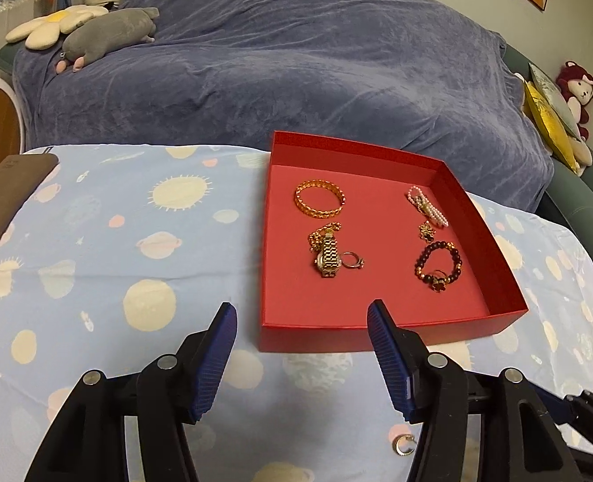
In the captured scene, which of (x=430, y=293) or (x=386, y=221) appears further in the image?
(x=386, y=221)

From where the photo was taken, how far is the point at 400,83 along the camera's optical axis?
0.784m

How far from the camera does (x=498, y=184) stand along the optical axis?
0.799 m

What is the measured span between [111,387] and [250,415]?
0.379 feet

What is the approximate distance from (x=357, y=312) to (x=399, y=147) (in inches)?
26.44

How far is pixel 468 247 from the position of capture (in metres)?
0.279

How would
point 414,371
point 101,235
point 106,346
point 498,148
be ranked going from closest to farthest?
point 414,371
point 106,346
point 101,235
point 498,148

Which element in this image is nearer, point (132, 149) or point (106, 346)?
point (106, 346)

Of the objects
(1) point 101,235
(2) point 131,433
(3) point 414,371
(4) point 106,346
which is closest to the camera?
(3) point 414,371

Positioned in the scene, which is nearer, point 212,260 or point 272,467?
point 272,467

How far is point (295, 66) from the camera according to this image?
2.271 feet

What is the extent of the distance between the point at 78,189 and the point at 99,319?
18.3 centimetres

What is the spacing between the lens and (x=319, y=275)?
23.9 centimetres

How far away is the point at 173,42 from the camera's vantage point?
77.3 cm

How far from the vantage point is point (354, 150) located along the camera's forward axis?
1.068 ft

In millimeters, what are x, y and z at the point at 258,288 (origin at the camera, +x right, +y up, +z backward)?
(-31, -38, -219)

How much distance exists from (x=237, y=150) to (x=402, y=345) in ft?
1.073

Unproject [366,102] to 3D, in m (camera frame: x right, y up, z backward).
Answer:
(0.194, 0.389, -0.681)

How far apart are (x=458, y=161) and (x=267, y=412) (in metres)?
0.900

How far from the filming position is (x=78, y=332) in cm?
15.7

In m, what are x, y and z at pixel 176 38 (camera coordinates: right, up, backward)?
(-0.493, 0.818, -0.812)

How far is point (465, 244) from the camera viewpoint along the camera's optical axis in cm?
28.5

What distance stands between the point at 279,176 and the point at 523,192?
1060mm
